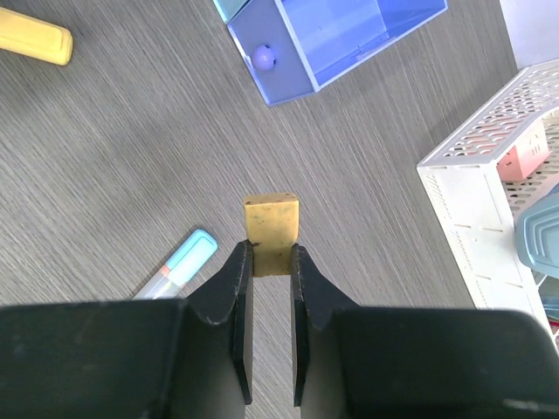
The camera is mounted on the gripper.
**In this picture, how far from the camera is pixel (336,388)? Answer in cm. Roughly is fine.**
4 centimetres.

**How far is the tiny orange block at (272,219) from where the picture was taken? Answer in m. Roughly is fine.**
0.13 metres.

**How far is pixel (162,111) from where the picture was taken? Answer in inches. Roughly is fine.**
10 inches.

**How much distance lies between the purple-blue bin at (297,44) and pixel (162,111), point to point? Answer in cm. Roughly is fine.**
11 centimetres.

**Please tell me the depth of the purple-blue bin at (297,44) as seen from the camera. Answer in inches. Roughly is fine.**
9 inches.

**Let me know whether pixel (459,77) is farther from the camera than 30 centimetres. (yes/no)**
Yes.

